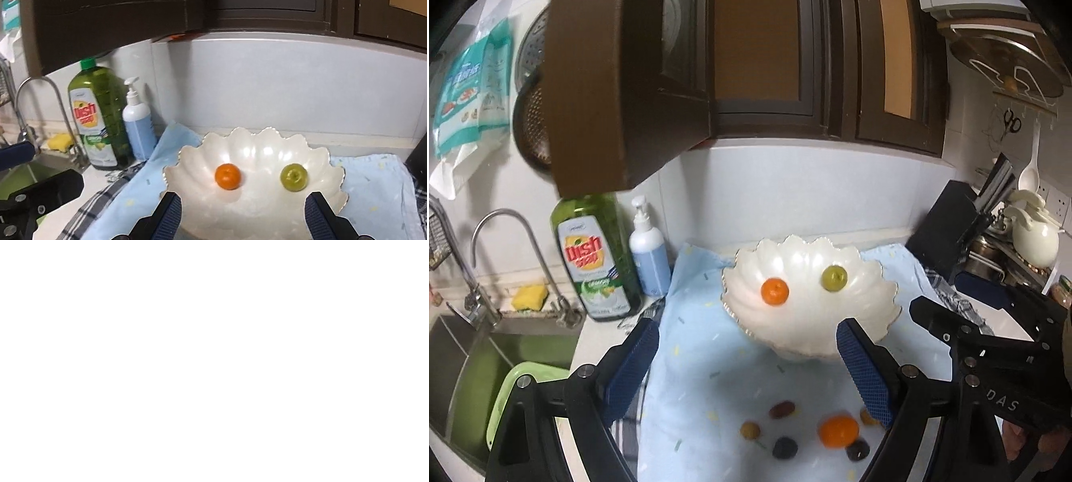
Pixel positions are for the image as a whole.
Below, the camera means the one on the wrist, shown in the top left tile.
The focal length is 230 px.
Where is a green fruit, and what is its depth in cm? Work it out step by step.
Position in the image: (293, 177)
Endpoints: (280, 182), (307, 173)
Size in the image = sqrt((307 - 280)^2 + (182 - 173)^2) = 28 px
Real size: about 4.8 cm
Distance from the camera = focal length * real size / size in the image = 230 * 4.8 / 28 = 39.4 cm
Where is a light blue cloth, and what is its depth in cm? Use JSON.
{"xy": [374, 203], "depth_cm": 34.8}
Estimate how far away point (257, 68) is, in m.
0.41
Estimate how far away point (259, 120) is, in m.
0.47
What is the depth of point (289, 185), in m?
0.37
